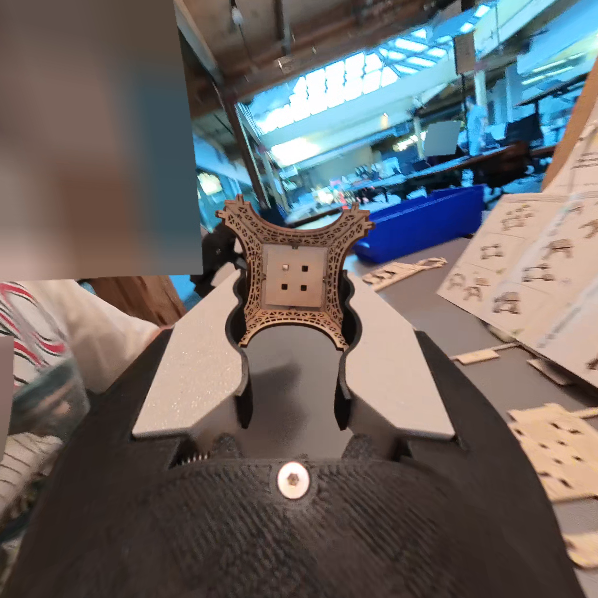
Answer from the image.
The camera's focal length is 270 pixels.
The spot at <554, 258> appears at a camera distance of 28 centimeters.
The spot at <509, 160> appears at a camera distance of 299 centimeters.
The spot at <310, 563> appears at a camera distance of 4 centimeters.
